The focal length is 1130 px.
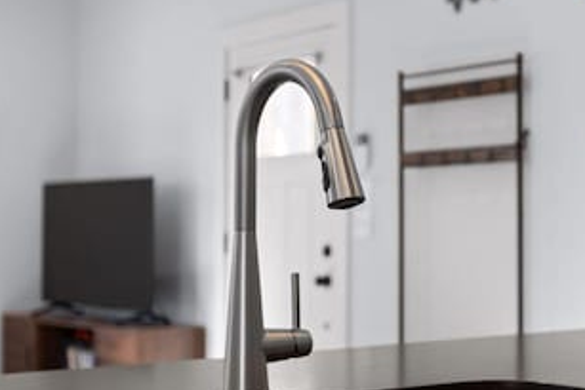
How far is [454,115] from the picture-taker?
4.08 meters

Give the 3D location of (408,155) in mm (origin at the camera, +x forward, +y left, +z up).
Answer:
(4207, -436, 150)

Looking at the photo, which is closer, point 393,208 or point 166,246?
point 393,208

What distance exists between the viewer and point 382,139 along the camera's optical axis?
14.5ft

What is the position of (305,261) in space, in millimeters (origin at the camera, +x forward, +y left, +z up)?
(4847, -58, -287)

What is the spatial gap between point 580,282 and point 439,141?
2.76 feet

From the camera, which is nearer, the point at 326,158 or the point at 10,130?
the point at 326,158

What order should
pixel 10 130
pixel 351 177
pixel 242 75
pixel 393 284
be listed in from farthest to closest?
pixel 10 130, pixel 242 75, pixel 393 284, pixel 351 177

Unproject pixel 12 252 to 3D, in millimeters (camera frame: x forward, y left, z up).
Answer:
(6426, 1553, -321)

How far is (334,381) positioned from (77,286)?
14.4ft

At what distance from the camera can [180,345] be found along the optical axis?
5348 mm

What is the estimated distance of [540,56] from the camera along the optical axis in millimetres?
3753

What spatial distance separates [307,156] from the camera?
16.0 ft

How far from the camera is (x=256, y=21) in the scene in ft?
16.9

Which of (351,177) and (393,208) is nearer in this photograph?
(351,177)

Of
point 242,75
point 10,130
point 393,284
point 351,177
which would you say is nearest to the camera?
point 351,177

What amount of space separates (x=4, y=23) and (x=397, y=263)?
315 centimetres

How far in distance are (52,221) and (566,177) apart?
10.9 ft

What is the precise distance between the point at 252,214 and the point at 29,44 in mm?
5286

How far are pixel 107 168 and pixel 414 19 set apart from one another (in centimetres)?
259

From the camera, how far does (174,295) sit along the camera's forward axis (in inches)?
226

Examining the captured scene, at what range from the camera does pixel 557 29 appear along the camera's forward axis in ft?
12.1

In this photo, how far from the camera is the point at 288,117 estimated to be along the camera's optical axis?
5037mm
